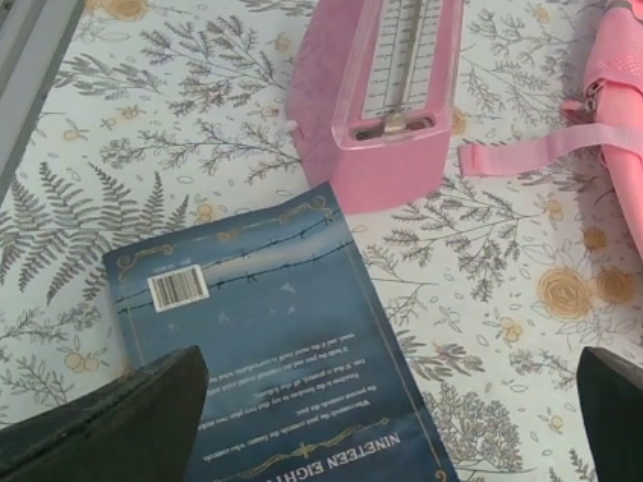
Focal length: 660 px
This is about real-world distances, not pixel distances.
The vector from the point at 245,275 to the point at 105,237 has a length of ten centimetres.
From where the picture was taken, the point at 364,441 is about thirty-five centimetres away.
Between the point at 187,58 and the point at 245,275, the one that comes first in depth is the point at 245,275.
